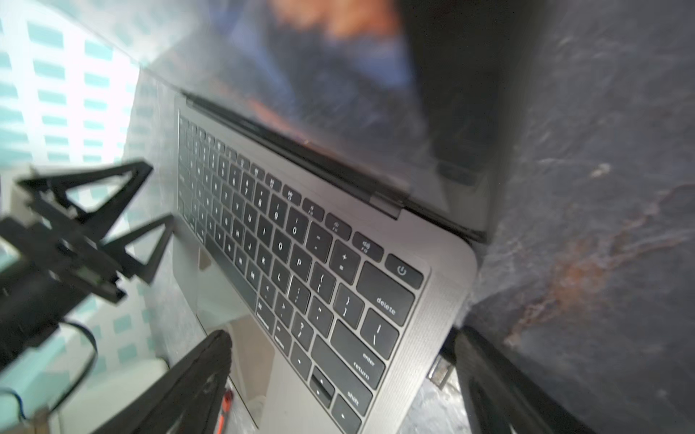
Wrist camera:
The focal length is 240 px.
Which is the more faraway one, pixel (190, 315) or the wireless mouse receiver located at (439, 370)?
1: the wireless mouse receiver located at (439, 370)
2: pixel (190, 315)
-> 2
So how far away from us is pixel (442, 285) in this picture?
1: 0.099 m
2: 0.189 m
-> 1
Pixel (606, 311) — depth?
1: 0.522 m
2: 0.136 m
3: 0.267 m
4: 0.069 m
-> 4
